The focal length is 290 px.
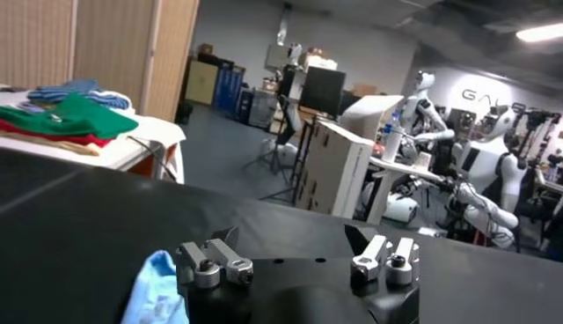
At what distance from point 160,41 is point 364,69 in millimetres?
4402

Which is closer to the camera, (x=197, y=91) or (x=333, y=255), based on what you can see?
(x=333, y=255)

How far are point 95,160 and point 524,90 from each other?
6158 mm

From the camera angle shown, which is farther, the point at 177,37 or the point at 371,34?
the point at 371,34

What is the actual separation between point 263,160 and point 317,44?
3061 millimetres

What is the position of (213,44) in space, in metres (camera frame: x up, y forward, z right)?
(2.438, 5.954, -1.428)

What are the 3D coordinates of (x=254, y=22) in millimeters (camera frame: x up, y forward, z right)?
(2792, 5743, -553)

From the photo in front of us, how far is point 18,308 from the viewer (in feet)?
0.89

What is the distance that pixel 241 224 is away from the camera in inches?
20.21

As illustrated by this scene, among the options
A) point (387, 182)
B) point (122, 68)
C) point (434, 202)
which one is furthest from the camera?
point (434, 202)

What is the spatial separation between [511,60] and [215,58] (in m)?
5.38

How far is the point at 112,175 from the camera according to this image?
0.57 m

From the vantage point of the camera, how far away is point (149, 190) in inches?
21.59

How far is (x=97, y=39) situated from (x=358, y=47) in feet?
15.42

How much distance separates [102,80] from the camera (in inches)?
76.43

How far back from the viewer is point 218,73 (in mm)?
6131

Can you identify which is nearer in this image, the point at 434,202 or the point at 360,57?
the point at 434,202

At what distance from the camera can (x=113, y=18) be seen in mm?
1846

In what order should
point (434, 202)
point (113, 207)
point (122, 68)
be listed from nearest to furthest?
point (113, 207), point (122, 68), point (434, 202)

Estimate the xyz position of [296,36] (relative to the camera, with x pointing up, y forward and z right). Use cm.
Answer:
(249.5, 571.3, 27.1)

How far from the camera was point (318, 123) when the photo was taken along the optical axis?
192.1 cm

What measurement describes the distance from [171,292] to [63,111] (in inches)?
28.15

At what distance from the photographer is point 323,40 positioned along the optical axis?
5621 mm
